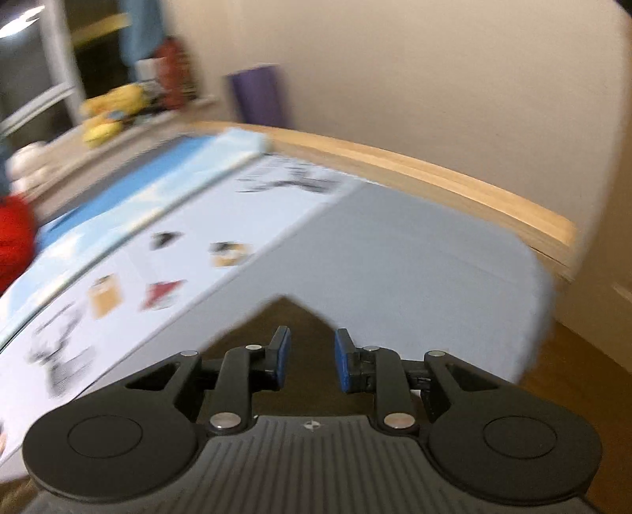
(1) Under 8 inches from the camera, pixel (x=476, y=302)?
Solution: No.
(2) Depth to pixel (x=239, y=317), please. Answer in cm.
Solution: Estimated at 36.7 centimeters.
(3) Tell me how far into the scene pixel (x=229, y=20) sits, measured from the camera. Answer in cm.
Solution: It's roughly 104.3 centimeters from the lens.
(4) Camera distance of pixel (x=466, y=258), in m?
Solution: It's about 0.359 meters away.
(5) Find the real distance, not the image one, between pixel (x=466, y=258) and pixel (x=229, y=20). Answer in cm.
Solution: It comes to 151.1 centimeters.
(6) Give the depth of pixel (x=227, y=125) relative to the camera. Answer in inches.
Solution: Estimated at 39.7 inches.
